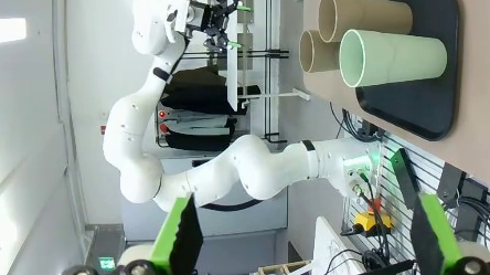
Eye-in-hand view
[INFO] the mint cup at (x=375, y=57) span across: 7.2 cm.
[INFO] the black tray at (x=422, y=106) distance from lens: 67.2 cm.
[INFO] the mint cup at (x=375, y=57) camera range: 55.1 cm.
